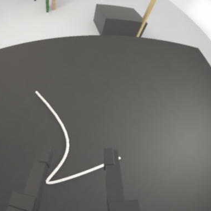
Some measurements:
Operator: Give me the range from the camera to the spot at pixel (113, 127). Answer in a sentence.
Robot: The distance from the camera to the spot at pixel (113, 127) is 0.374 m.
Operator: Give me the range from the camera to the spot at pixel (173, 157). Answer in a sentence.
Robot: The distance from the camera to the spot at pixel (173, 157) is 0.375 m.
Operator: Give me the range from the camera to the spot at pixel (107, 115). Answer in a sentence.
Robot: The distance from the camera to the spot at pixel (107, 115) is 0.385 m.
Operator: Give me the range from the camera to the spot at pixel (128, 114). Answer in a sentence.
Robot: The distance from the camera to the spot at pixel (128, 114) is 0.403 m.
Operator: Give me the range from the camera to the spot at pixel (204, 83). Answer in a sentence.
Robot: The distance from the camera to the spot at pixel (204, 83) is 0.599 m.
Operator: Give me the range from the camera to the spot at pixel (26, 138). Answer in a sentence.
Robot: The distance from the camera to the spot at pixel (26, 138) is 0.302 m.
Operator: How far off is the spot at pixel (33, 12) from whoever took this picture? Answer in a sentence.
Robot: From the lens, the spot at pixel (33, 12) is about 1.507 m away.
